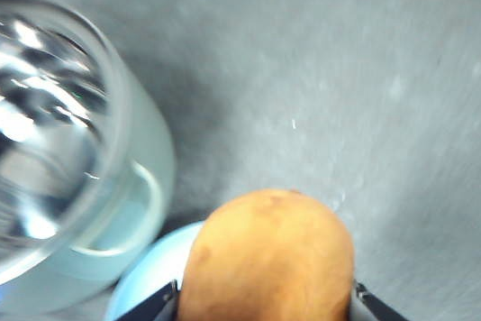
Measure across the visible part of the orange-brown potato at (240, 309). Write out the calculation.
Physical span ~ 4.6 cm
Edges: (179, 308), (347, 311)
Span in pixels = sqrt((347 - 179)**2 + (311 - 308)**2) = 168 px
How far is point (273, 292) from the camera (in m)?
0.10
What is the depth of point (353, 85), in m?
0.42
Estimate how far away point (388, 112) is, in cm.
40.6
